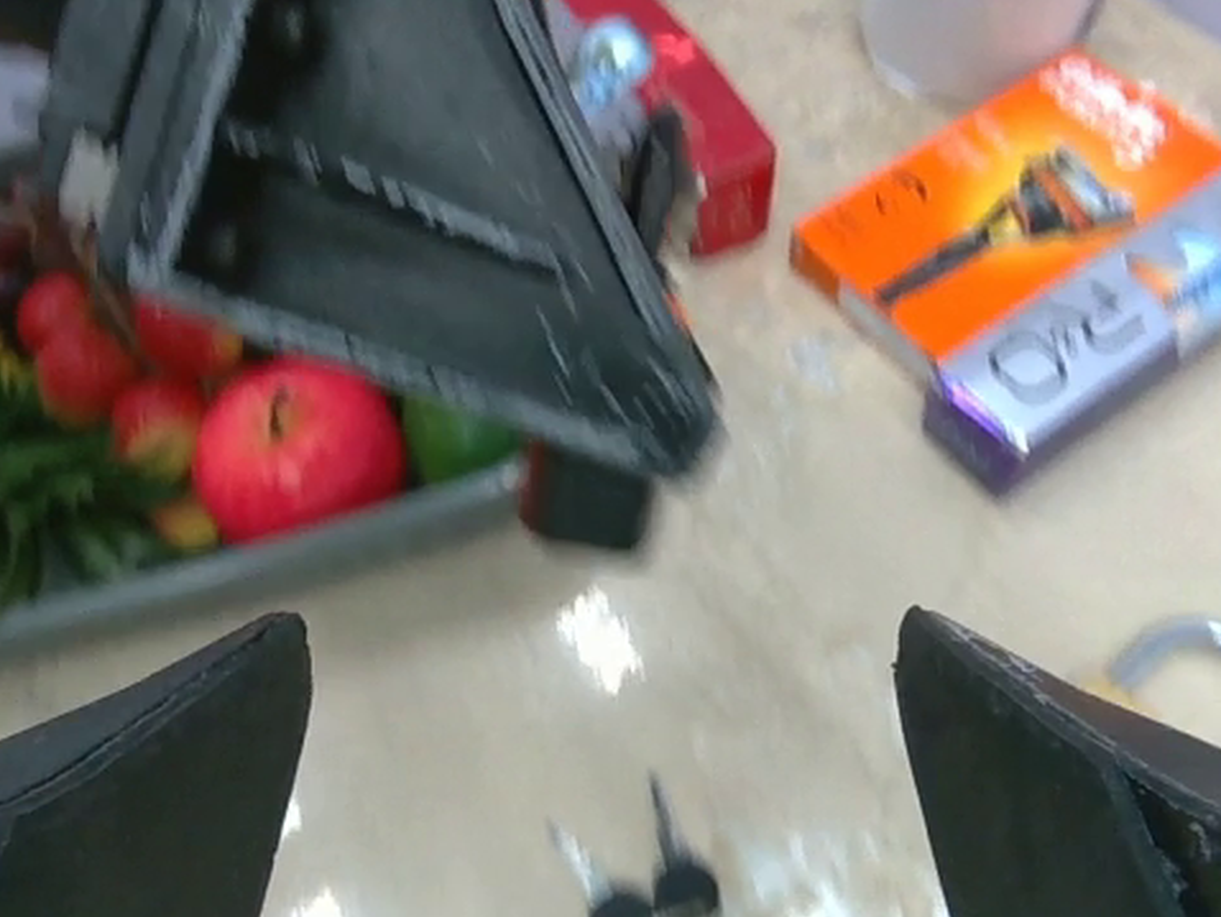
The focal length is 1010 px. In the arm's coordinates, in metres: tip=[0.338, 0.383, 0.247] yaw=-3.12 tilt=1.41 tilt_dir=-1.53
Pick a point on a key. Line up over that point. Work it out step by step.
Key: pixel (683, 887)
Where the gripper would land: (673, 900)
Error right in the image ≈ 0.003 m
Error up in the image ≈ 0.004 m
Image right, in the arm's axes = (cos(yaw), sin(yaw)) = (cos(-3.12), sin(-3.12)) = (-1.000, -0.022)
Image up, in the arm's axes = (-sin(yaw), cos(yaw)) = (0.022, -1.000)
Move = error right × image right + error up × image up = 0.003 × (-1.000, -0.022) + 0.004 × (0.022, -1.000) = (-0.003, -0.004) m
Target = tip + move = (0.338, 0.383) + (-0.003, -0.004) = (0.335, 0.379) m
Distance to move = √((-0.003)² + (-0.004)²) = 0.005 m
Already lined up (within 0.02 m)? 0.005 < 0.02, so yes
